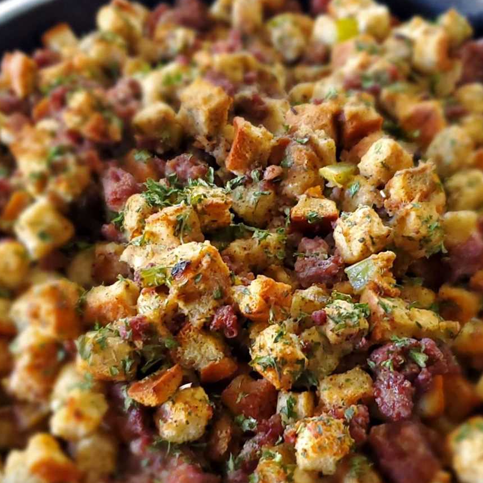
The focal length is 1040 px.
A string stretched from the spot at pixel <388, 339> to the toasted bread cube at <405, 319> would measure five millimetres.
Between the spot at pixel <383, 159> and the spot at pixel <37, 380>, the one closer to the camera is the spot at pixel <383, 159>.
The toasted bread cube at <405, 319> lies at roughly two hundred fifteen millimetres from the camera.
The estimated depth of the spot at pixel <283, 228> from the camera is two hundred nineteen millimetres.
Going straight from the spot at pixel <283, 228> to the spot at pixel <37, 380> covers one hundred nineteen millimetres.
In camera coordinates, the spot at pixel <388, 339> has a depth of two hundred fifteen millimetres.
